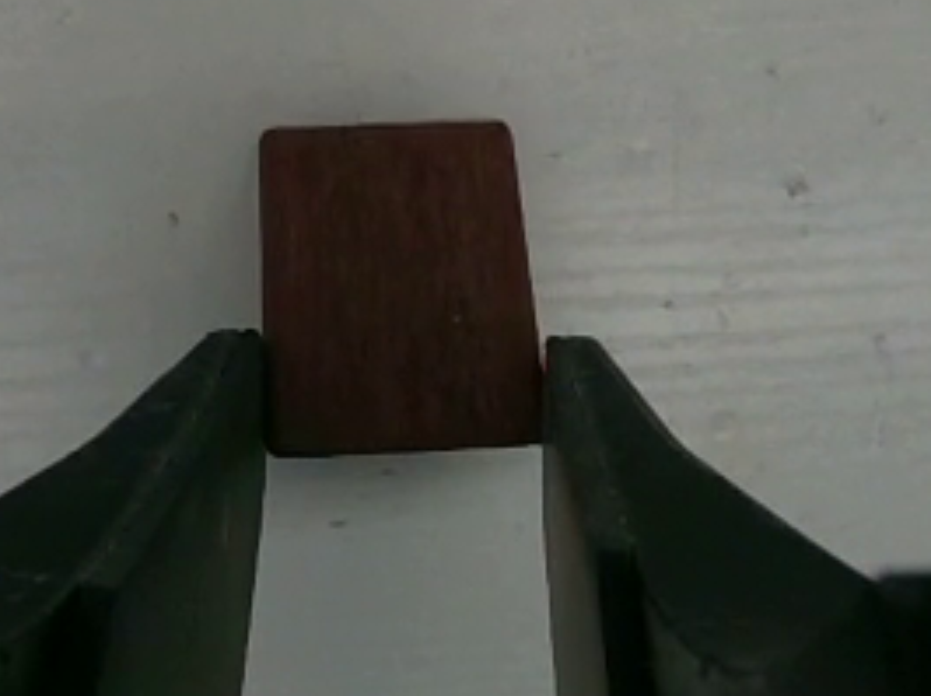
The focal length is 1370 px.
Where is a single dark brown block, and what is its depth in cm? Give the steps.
Location: (400, 281)
Edge pixels: (394, 123), (406, 452)
Size in pixels = √((406 − 394)² + (452 − 123)²) = 329 px
Physical size ≈ 3.7 cm
Depth = focal length × physical size / size in pixels = 1370 × 3.7 / 329 = 15.4 cm
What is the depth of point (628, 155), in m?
0.17
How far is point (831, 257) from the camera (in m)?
0.17
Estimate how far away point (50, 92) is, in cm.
15.6
